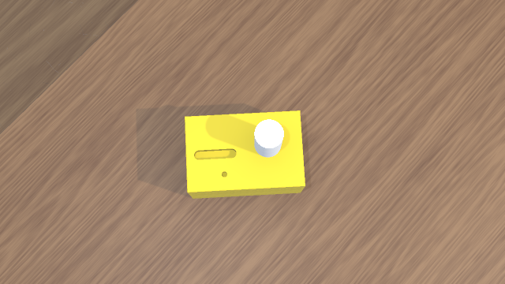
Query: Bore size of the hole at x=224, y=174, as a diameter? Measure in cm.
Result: 0.5
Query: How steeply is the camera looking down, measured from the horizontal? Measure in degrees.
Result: 79
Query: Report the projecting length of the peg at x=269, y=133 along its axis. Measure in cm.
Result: 4.7
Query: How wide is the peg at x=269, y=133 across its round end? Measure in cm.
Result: 2.5
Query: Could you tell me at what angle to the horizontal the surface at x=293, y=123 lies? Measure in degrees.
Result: 0
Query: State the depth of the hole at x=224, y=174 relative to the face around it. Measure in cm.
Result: 0.5
